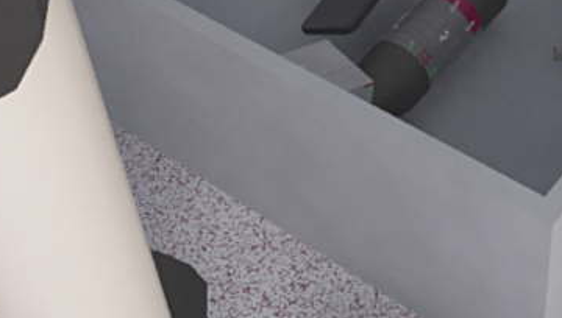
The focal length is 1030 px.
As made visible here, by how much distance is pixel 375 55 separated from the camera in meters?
0.858

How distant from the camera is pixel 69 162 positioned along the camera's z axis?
0.372 m

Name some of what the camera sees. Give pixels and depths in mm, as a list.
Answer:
- bottle (433, 35): 863 mm

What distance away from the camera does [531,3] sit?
0.941m

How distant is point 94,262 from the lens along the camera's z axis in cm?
41.9

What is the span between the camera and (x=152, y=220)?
0.873 meters
